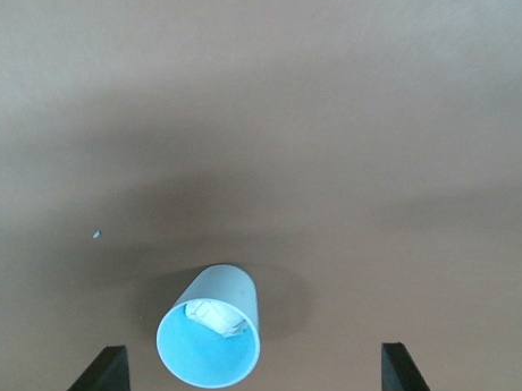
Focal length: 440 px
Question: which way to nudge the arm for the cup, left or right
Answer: left

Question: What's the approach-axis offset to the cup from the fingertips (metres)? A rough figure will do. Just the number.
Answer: 0.20

